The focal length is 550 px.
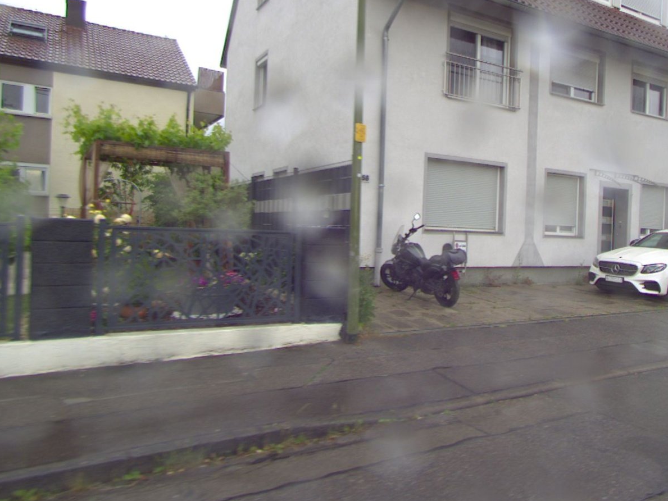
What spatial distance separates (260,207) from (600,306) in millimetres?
6224

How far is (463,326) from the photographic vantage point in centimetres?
815

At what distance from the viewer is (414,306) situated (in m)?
8.66

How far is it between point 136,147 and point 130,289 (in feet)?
12.2

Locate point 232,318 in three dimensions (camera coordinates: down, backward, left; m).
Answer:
(0.74, -6.44, 1.13)

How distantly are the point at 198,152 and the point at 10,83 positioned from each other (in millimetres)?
13912

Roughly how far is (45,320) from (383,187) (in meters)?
6.94

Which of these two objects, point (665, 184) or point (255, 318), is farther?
point (665, 184)

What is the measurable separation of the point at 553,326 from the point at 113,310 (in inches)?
230

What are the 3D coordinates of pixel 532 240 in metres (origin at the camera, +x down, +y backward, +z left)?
(-0.23, -12.97, -4.81)

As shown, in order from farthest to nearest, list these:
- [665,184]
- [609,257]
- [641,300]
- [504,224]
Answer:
1. [665,184]
2. [504,224]
3. [609,257]
4. [641,300]

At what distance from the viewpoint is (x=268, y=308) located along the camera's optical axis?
7114 mm

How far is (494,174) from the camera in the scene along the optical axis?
12534 mm

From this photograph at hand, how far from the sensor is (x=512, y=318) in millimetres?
8136

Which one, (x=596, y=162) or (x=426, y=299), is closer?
(x=426, y=299)

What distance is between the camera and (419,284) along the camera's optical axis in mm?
9386

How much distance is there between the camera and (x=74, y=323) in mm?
5527

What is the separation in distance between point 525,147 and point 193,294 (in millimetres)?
9250

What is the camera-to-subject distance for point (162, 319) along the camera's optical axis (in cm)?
674

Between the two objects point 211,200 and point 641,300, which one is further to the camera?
point 641,300

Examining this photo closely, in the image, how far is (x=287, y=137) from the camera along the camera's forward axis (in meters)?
13.6

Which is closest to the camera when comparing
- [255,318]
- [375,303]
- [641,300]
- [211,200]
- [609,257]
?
[255,318]

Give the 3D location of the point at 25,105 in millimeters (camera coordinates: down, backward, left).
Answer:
(-4958, -20560, 10833)
